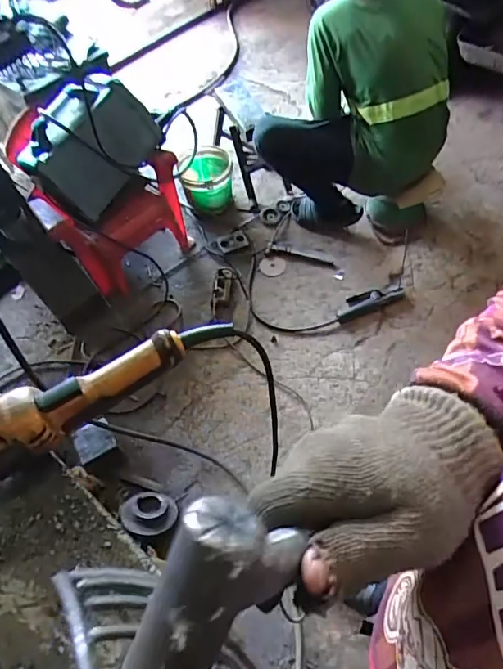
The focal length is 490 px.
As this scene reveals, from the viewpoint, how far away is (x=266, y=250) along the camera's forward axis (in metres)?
1.696

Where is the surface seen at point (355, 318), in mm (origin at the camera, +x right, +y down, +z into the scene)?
(320, -49, 1527)

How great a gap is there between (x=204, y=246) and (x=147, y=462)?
78.6 cm

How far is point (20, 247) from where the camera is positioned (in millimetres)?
1424

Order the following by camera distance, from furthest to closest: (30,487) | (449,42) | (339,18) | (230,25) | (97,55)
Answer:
(230,25), (449,42), (97,55), (339,18), (30,487)

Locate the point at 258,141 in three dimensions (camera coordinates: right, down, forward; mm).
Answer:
(20, -551, 1408)

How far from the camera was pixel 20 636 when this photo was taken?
0.376 meters

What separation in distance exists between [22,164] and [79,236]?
0.244 m

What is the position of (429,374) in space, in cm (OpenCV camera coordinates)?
(10.8, 2.5, 30.1)

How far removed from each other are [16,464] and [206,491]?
96.1 centimetres

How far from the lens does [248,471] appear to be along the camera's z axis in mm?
1305

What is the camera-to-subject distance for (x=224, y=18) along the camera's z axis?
2013 mm

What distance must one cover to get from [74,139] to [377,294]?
0.987m

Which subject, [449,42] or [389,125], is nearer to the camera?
[389,125]

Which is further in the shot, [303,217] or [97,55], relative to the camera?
[303,217]

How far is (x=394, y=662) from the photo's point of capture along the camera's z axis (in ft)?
0.956

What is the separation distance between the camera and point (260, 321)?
156.7 cm

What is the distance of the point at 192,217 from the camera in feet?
5.750

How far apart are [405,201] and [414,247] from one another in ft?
0.544

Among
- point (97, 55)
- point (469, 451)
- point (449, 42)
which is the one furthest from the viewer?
point (449, 42)

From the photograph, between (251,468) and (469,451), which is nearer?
(469,451)

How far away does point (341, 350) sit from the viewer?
4.865 ft

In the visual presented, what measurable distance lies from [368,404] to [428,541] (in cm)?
121.3
